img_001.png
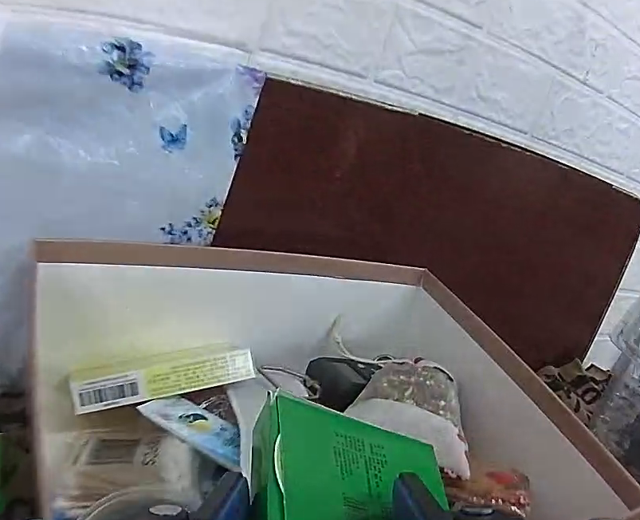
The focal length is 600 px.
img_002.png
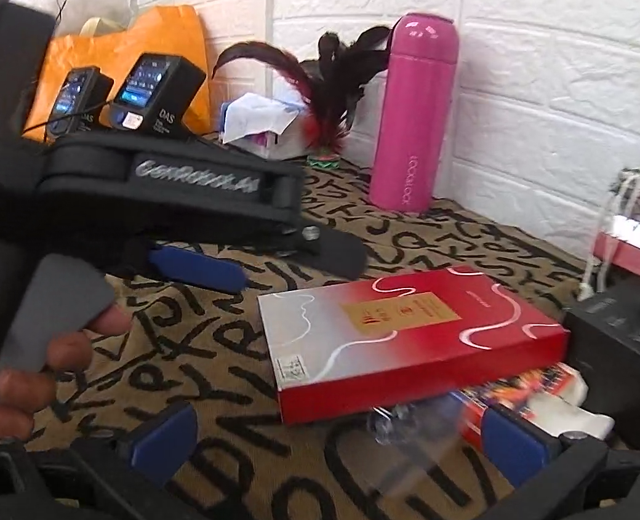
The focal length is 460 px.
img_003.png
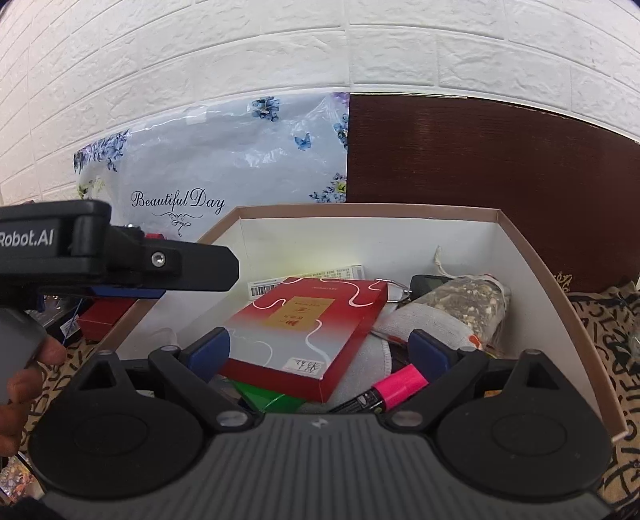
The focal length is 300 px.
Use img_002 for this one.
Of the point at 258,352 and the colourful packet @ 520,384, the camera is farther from the point at 258,352.
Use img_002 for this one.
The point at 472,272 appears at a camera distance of 10 inches.
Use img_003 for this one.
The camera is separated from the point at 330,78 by 12 inches.
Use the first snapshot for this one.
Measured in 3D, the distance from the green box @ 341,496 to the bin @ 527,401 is 10 inches.
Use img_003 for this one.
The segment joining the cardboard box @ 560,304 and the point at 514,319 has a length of 3 inches.
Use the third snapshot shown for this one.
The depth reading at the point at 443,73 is 11 inches.
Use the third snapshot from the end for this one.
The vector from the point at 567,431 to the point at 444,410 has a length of 3 inches.
